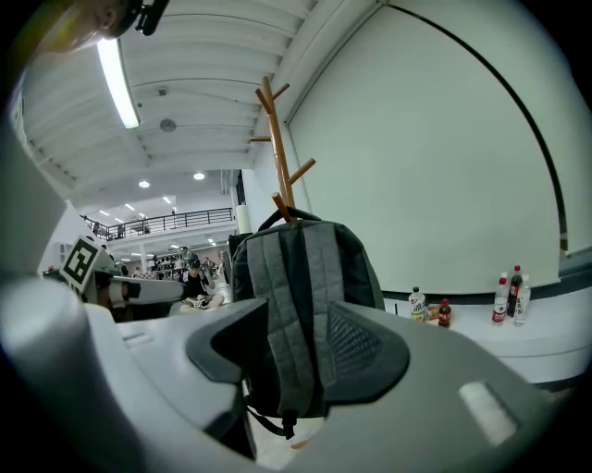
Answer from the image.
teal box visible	NO
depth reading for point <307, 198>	151.4 centimeters
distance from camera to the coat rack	37.8 centimeters
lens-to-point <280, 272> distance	24.6 centimeters
